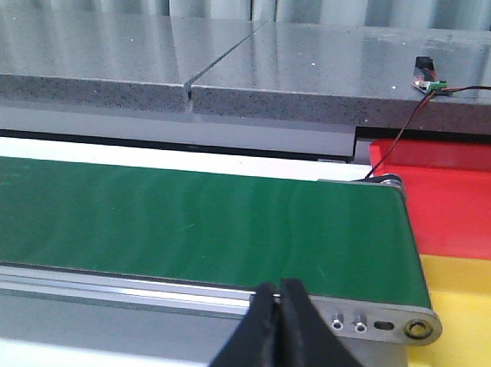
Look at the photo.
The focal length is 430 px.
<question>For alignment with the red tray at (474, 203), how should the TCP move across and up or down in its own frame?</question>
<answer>223 mm right, 109 mm down</answer>
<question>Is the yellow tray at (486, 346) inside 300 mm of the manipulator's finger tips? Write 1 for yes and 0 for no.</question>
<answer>1</answer>
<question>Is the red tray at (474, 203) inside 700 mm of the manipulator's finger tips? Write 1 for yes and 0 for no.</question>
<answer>1</answer>
